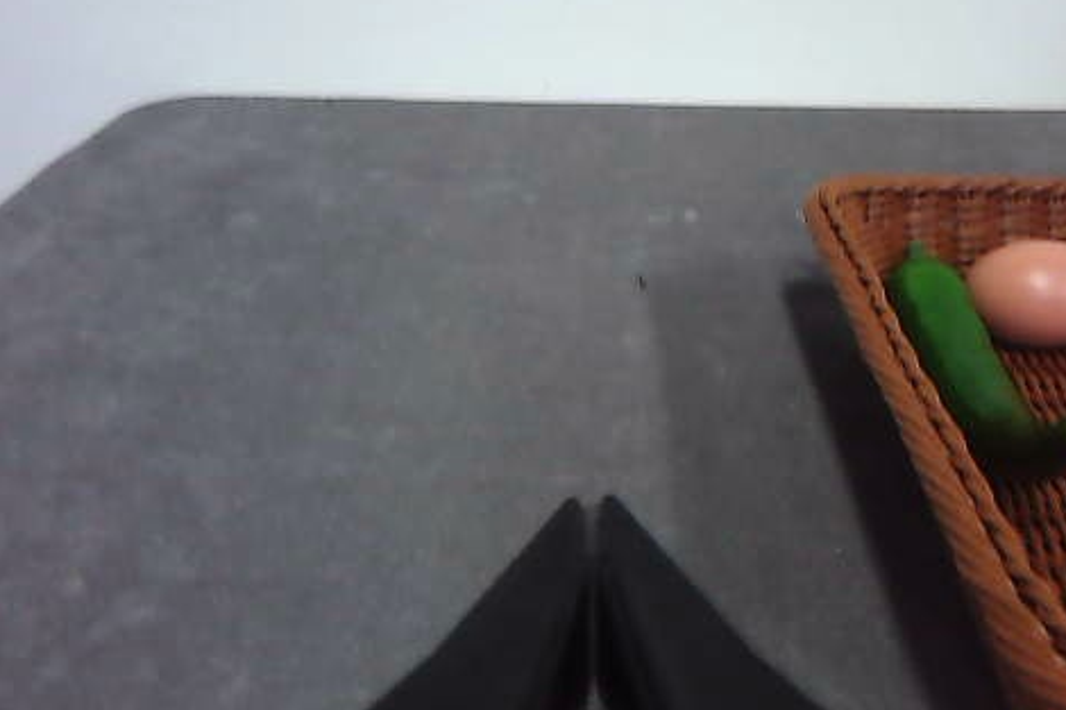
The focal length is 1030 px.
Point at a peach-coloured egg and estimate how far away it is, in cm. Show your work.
Location: (1046, 293)
Edge pixels: (1044, 241), (1044, 345)
Size in pixels = 345 - 241 = 104 px
Actual size ≈ 4.1 cm
Depth = focal length × actual size / size in pixels = 1030 × 4.1 / 104 = 40.6 cm
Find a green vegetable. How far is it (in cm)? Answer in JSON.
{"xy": [1012, 441], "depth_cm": 31.8}
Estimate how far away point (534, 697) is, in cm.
8.1
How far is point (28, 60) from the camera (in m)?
0.72
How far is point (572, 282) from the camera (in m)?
0.49
